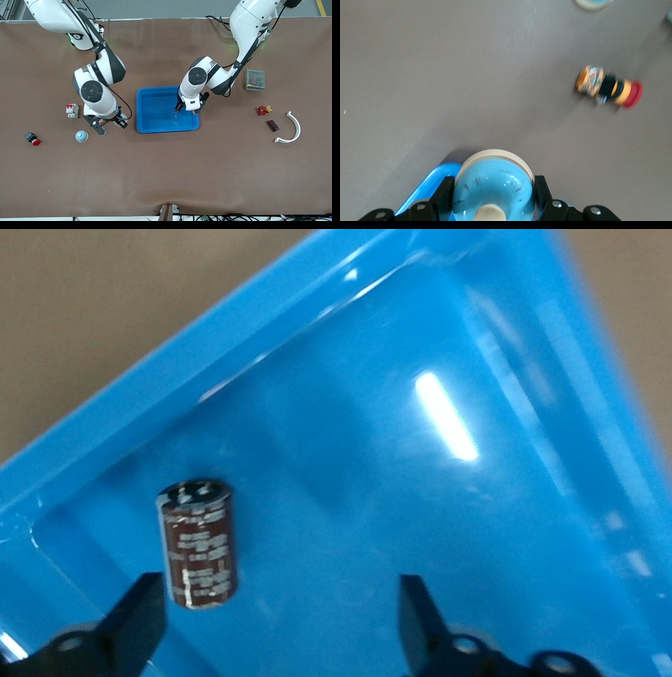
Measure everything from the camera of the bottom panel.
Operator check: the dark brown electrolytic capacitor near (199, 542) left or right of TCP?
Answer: That's left.
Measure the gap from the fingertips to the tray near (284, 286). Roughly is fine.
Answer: roughly 11 centimeters
